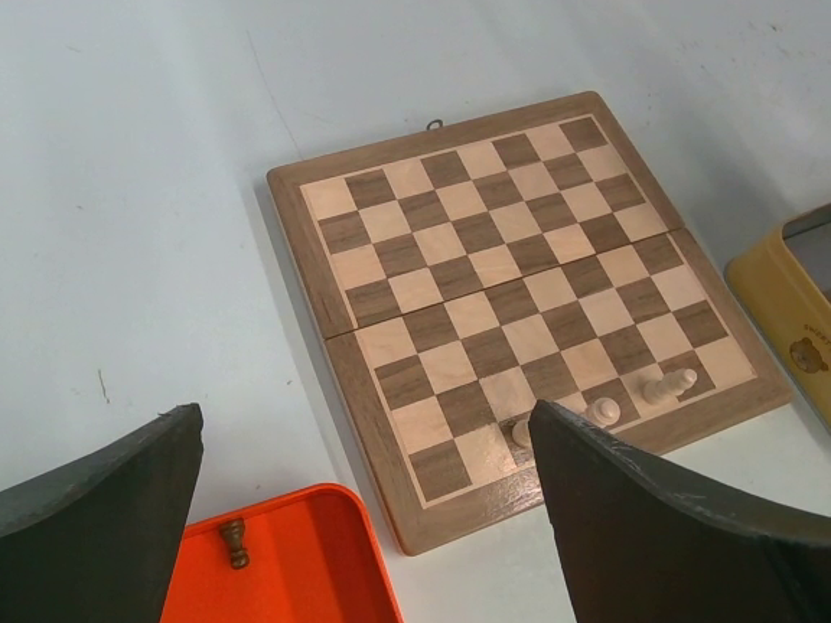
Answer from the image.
Tell me whether the jaws would still fall short of the board at <499, 263> once pushed 4 inches along their axis. (yes/no)

Yes

left or right to line up w/ the red tray at <309, 609>?

Left

Estimate the left/right move needed to align the gripper with the board at <499, 263>.

Right: 3.6 inches

